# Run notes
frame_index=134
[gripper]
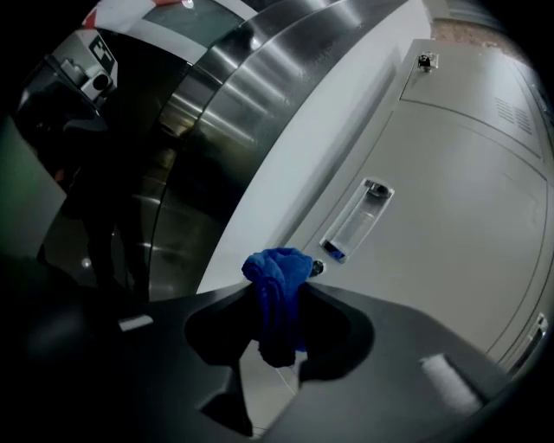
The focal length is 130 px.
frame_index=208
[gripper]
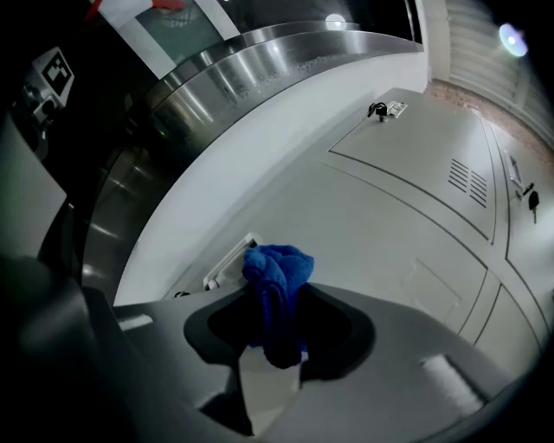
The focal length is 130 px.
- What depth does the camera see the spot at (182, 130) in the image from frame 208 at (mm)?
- 112 millimeters
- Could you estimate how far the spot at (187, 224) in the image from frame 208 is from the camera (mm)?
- 207 millimeters
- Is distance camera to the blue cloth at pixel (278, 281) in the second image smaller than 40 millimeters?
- no
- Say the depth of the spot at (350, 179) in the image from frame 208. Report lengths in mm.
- 150 millimeters
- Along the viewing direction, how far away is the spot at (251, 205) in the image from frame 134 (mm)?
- 197 millimeters
